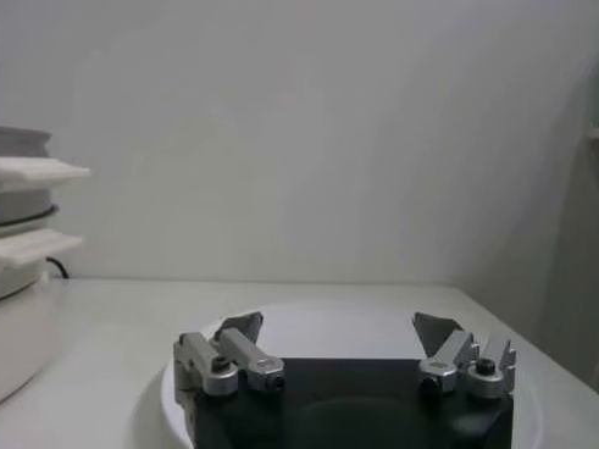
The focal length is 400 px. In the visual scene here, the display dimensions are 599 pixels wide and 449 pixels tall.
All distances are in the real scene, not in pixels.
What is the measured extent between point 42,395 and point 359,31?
0.602 metres

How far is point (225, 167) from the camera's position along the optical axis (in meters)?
0.641

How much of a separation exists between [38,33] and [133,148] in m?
0.207

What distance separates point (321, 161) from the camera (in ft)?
2.114

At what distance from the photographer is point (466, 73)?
2.059 ft

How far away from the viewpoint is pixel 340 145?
64.1 centimetres

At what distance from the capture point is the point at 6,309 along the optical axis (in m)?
0.335

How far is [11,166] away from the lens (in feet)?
0.951

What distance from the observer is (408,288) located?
0.677 m

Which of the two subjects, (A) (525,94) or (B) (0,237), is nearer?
(B) (0,237)

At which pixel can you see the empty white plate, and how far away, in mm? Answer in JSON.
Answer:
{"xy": [328, 331], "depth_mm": 477}

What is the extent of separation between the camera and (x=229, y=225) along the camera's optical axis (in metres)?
0.658

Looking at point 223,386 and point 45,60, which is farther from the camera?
point 45,60

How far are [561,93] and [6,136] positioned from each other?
0.752m

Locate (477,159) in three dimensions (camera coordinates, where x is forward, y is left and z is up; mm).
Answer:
(654, -299, 110)

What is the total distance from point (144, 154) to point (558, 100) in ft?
2.233

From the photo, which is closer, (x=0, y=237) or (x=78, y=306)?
(x=0, y=237)

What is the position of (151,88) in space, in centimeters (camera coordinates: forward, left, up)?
(61.8, 22.4, 20.7)
